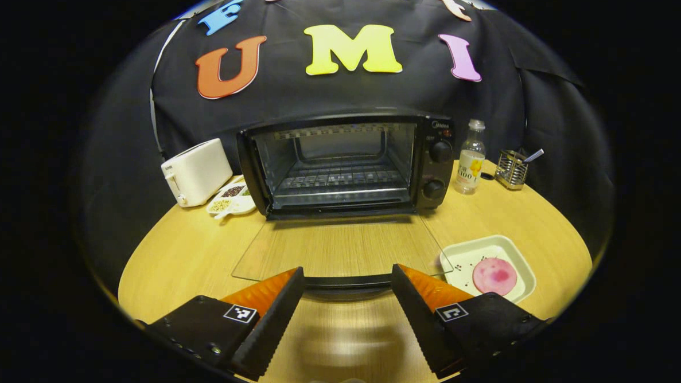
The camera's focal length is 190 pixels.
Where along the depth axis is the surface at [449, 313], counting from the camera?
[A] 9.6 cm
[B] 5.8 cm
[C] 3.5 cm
[B] 5.8 cm
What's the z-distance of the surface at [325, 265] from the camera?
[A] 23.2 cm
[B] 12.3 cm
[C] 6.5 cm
[A] 23.2 cm
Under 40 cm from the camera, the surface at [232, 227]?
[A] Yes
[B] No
[A] Yes
